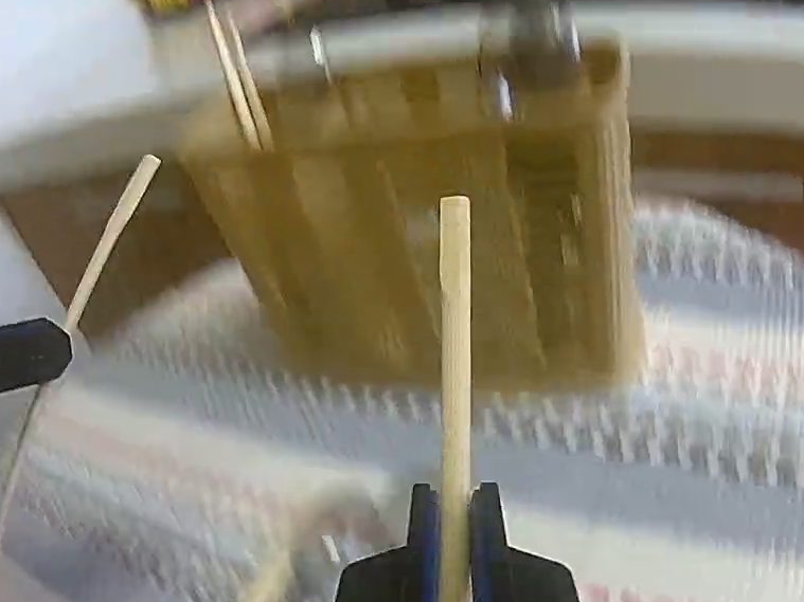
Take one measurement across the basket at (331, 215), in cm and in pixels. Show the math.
Actual span ≈ 15.2 cm
Opposite edges: (400, 66), (418, 384)
Span in pixels = √((418 − 400)² + (384 − 66)²) = 319 px
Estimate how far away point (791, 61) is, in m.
0.303
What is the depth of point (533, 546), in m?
0.253
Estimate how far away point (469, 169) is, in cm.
22.5
